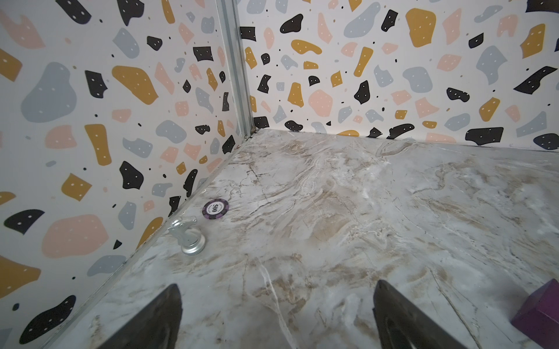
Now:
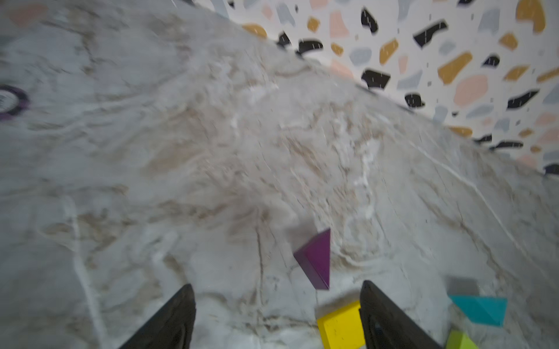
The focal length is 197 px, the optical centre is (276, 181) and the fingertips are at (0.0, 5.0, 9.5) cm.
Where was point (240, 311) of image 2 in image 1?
out of view
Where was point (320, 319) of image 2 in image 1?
out of view
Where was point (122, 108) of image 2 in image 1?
[280, 199]
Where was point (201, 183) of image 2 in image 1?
[360, 247]
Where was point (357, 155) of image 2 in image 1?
[518, 203]
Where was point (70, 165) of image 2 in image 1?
[258, 242]
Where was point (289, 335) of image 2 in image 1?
out of view
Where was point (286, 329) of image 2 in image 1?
out of view
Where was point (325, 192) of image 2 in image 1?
[503, 245]
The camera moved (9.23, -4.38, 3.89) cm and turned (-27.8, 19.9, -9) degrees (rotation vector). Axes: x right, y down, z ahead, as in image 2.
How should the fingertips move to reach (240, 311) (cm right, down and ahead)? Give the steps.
Same point in image 1: out of view, so can't triangulate
Estimated depth ≈ 18.3 cm
Right of the camera ≈ -3.4 cm
Down from the camera ≈ 11.3 cm
Offset = (right, down, depth) − fingertips = (-3.4, 11.3, 18.3) − (0.0, 5.0, 9.5) = (-3.4, 6.3, 8.8) cm
Between the fingers? no
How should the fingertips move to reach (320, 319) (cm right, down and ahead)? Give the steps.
Same point in image 1: out of view, so can't triangulate
Estimated depth ≈ 19.6 cm
Right of the camera ≈ 4.3 cm
Down from the camera ≈ 12.9 cm
Offset = (right, down, depth) − fingertips = (4.3, 12.9, 19.6) − (0.0, 5.0, 9.5) = (4.3, 7.9, 10.1) cm
Between the fingers? no
